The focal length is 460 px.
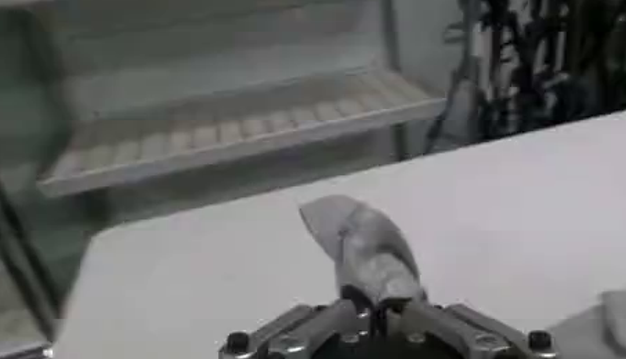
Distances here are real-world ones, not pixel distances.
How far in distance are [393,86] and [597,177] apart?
71.9 cm

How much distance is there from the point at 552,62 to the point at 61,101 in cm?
134.4

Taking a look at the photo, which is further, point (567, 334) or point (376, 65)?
point (376, 65)

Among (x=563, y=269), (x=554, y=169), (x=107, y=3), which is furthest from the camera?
(x=107, y=3)

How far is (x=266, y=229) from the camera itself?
0.581 metres

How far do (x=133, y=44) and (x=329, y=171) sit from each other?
0.672m

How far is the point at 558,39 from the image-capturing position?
4.254 ft

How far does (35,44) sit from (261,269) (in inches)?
38.98

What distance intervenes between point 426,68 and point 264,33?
0.492 metres

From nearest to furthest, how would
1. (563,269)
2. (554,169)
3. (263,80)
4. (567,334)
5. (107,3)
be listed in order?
(567,334) → (563,269) → (554,169) → (107,3) → (263,80)

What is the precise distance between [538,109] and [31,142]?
1328 mm

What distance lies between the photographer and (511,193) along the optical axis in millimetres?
572

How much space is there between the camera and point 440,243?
506 mm

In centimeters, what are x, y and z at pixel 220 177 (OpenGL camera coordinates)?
(-27.7, 0.6, -140.8)

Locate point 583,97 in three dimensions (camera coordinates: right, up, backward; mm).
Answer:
(849, 258, -1362)

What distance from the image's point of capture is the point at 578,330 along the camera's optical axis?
1.220ft

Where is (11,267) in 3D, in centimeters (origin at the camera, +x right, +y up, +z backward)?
(-57.4, -16.8, -91.2)

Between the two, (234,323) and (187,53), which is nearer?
(234,323)

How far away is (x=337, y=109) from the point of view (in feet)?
3.713

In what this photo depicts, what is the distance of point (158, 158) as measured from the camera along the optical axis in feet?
3.293

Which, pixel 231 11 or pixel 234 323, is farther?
pixel 231 11

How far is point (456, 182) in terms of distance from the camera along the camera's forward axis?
61.5 cm

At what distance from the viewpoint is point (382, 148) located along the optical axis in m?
1.495
